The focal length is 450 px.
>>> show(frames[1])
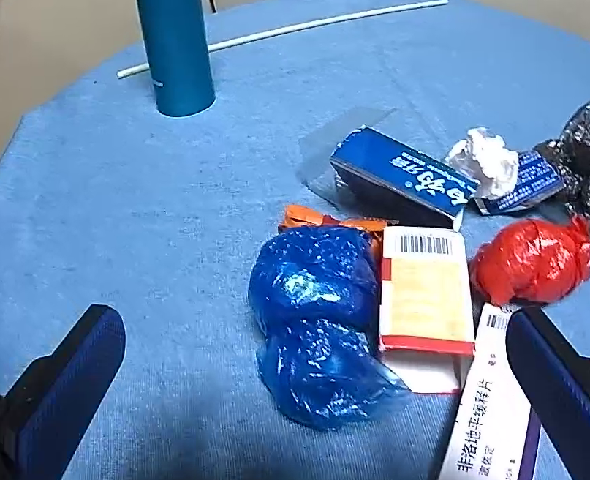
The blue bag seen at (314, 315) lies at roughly 20 cm from the camera.
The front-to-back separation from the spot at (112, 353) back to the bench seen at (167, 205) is 23 cm.
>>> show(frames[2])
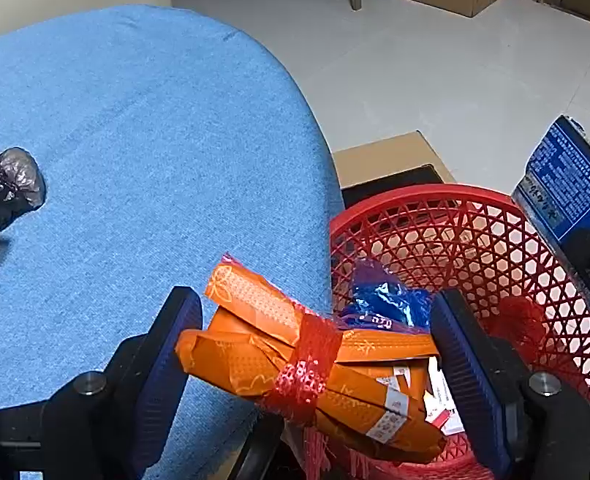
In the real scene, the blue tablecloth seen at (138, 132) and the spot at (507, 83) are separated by 138 cm, point to point.
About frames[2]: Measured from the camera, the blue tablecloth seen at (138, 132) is 35 cm away.
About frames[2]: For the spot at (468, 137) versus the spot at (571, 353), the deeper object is the spot at (468, 137).
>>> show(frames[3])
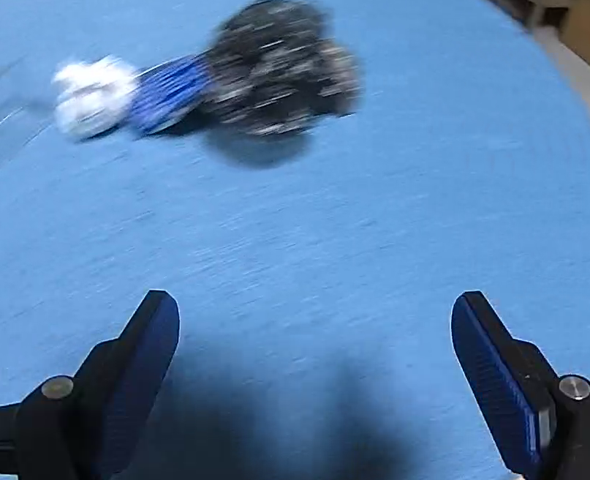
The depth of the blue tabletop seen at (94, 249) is 22 cm.
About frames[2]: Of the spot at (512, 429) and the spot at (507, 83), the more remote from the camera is the spot at (507, 83).
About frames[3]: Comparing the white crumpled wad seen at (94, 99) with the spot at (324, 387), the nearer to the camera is the spot at (324, 387).
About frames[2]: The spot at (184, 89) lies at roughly 39 cm from the camera.
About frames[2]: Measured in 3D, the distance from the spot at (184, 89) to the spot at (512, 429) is 39 cm.
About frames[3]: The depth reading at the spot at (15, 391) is 17 cm.
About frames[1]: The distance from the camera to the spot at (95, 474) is 19 cm.
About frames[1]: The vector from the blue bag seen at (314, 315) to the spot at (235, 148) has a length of 23 cm.
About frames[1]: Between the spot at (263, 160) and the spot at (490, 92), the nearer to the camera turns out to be the spot at (263, 160).
